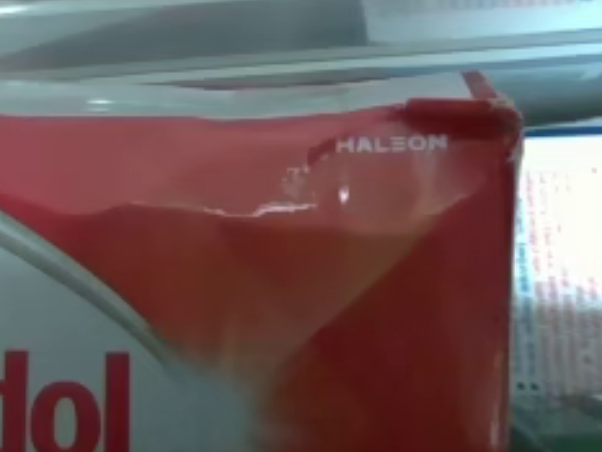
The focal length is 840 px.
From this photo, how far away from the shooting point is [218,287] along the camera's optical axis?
6.7cm

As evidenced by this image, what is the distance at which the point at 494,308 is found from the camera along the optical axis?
0.243 feet

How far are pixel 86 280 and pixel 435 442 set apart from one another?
0.104ft

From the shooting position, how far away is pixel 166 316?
67 millimetres

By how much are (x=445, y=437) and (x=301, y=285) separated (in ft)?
0.06

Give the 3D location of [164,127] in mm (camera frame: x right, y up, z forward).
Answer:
(-11, 8, 68)

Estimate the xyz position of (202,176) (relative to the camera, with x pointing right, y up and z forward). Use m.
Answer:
(-0.008, 0.004, 0.067)

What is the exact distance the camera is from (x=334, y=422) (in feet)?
0.23

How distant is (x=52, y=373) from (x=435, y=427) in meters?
0.03

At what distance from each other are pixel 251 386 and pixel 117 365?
0.035 feet

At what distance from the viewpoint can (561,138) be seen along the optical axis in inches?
6.17

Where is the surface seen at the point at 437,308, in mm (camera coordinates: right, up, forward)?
(11, -7, 72)

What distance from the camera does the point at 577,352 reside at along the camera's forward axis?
0.15 m

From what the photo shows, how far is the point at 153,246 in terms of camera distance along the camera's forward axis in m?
0.07

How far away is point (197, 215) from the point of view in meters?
0.07

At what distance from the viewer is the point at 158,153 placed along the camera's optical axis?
2.64 inches
